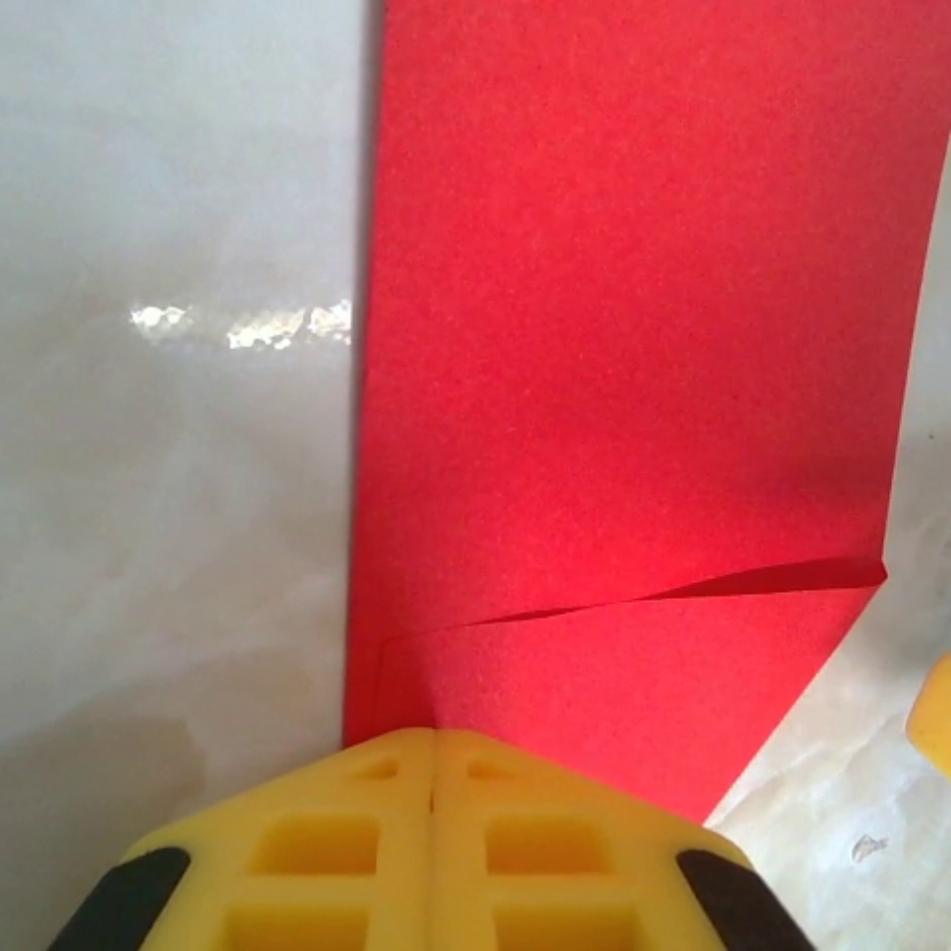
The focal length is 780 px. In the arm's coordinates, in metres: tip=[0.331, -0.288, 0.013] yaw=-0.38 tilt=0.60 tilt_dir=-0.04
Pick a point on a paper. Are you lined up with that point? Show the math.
Paper: pixel (638, 337)
Where the gripper would land if it went straight down: (427, 760)
Offset right in the picture ≈ 0.030 m
Offset up in the picture ≈ 0.050 m
Picture right, in the arm's axes = (cos(yaw), sin(yaw)) = (cos(-0.38), sin(-0.38)) = (0.929, -0.371)
Picture up, in the arm's axes = (-sin(yaw), cos(yaw)) = (0.371, 0.929)
Move = offset right × picture right + offset up × picture up = 0.030 × (0.929, -0.371) + 0.050 × (0.371, 0.929) = (0.046, 0.035) m
Goal = tip + move = (0.331, -0.288) + (0.046, 0.035) = (0.377, -0.253) m
Length of the move = √(0.046² + 0.035²) = 0.058 m
Lined up (within 0.02 m)? 0.058 ≥ 0.02, so no
